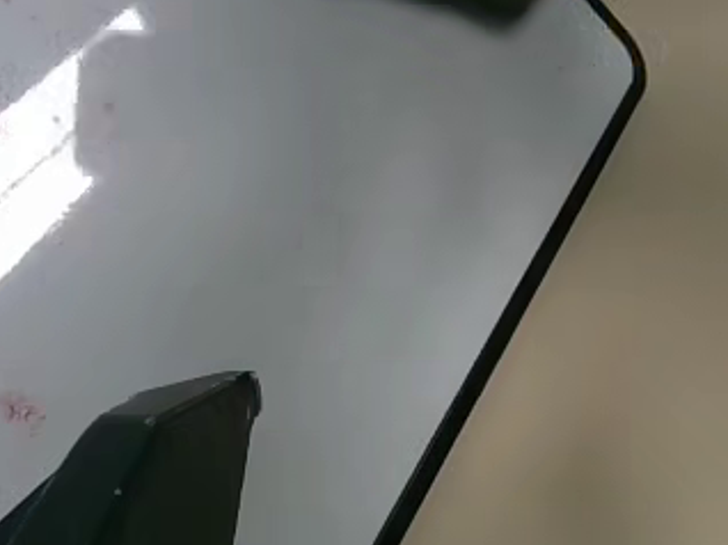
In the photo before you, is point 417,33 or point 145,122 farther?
point 417,33

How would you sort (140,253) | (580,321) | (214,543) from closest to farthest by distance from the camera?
(214,543), (140,253), (580,321)

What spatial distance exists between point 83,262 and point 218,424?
79mm

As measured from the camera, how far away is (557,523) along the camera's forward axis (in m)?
0.182

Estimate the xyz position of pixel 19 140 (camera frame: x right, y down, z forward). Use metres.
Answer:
(-0.058, -0.022, 0.163)

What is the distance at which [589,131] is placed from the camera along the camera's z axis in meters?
0.240

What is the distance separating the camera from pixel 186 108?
0.591ft

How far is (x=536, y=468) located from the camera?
0.190m

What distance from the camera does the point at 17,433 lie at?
0.485ft

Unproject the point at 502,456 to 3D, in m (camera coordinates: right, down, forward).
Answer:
(0.030, 0.040, 0.193)

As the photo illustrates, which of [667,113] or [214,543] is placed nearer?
[214,543]

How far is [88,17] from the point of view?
17.5 cm

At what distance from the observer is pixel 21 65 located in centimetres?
16.6

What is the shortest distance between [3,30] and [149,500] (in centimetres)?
11.9

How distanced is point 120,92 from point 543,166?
4.07 inches

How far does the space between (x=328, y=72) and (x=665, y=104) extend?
0.111m

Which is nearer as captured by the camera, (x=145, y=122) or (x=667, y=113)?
(x=145, y=122)

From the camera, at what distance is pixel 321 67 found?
19.9cm

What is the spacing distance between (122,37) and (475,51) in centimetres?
8.6

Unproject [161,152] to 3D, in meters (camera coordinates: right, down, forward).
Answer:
(-0.037, -0.022, 0.175)

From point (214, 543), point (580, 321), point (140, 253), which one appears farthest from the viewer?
point (580, 321)

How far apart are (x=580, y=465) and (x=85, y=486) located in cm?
14.0

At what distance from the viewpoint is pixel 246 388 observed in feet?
0.338
